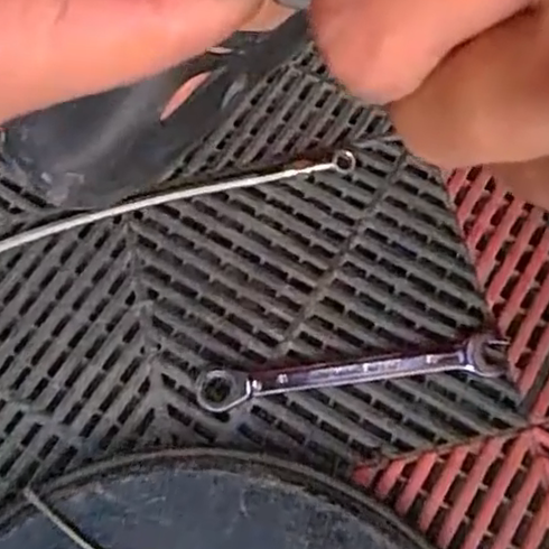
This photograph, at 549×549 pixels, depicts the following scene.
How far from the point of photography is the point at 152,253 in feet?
1.45

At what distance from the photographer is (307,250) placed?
0.44 metres

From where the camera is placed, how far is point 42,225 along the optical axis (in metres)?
0.45

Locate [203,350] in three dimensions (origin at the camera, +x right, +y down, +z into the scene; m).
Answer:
(-0.042, 0.045, 0.421)

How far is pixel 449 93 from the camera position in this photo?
101mm

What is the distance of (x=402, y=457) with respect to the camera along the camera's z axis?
1.272ft

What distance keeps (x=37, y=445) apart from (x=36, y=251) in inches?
4.76

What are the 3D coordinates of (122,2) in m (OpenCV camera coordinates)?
(-0.026, -0.046, 0.120)

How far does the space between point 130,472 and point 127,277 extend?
0.12m

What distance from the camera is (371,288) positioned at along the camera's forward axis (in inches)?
16.97

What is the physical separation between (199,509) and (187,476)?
1.8 cm

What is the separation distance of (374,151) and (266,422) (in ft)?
0.61

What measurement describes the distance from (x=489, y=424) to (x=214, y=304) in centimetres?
17.2

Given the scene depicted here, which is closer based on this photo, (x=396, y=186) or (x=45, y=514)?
(x=45, y=514)

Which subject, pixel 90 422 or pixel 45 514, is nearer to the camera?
pixel 45 514

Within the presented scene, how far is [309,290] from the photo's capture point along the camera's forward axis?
43.1 cm

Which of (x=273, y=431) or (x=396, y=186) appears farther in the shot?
(x=396, y=186)

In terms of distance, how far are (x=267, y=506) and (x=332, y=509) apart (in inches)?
1.29

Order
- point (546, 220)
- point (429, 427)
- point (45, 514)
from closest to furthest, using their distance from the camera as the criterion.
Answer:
point (45, 514) < point (429, 427) < point (546, 220)

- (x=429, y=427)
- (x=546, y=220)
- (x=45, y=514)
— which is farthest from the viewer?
(x=546, y=220)

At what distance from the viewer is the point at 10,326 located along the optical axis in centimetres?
42.6

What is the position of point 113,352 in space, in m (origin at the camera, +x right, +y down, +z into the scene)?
(-0.095, 0.046, 0.419)

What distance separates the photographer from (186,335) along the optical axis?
424mm
